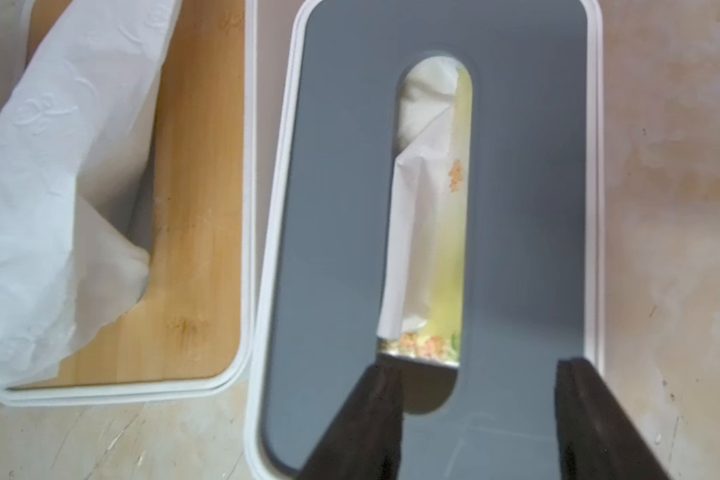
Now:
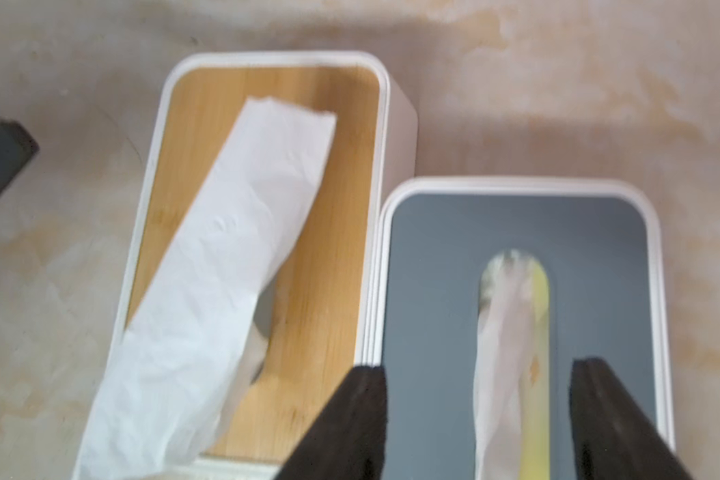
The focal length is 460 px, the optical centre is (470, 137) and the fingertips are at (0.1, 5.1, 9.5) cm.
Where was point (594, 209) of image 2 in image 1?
[525, 2]
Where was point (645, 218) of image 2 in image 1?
[586, 8]
